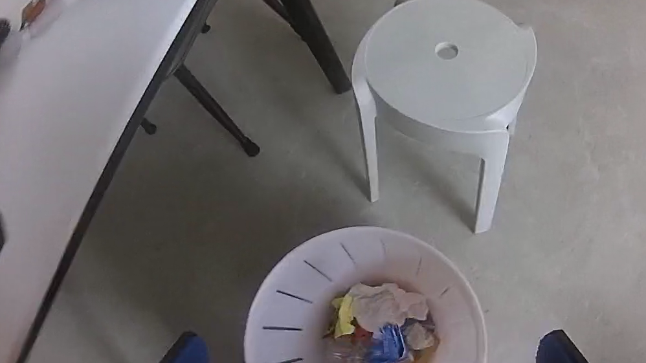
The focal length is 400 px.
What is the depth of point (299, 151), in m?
1.049
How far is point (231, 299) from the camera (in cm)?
96.8
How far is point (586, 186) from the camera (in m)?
0.911
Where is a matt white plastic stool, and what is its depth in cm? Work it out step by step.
Pixel: (443, 67)
Opposite edges: (352, 81), (513, 126)
Span in the image = √((513 - 352)² + (126 - 81)²) = 167 px
Real span ≈ 25.3 cm
Depth = focal length × real span / span in the image = 400 × 25.3 / 167 = 60.6 cm
